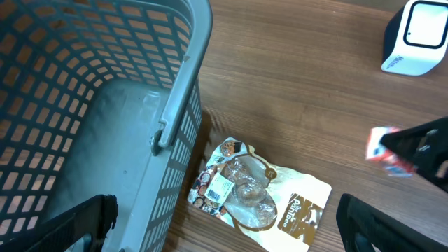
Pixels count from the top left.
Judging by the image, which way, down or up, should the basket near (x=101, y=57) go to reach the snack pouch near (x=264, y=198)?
Down.
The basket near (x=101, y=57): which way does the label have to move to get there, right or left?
Left.
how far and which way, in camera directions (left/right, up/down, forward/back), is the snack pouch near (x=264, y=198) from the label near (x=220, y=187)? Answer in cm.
8.1 cm to the right, 1.7 cm down, 1.0 cm back.
